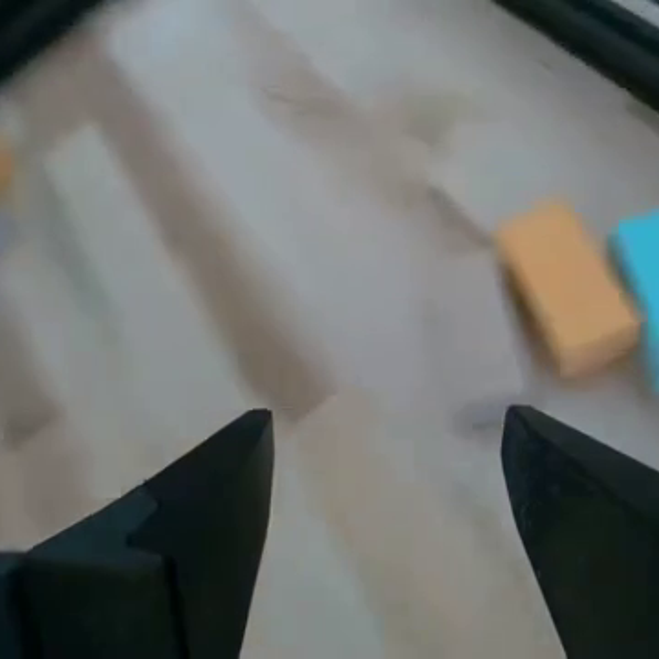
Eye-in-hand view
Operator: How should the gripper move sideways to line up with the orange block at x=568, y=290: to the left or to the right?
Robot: right
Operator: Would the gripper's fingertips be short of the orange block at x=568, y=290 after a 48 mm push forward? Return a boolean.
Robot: True
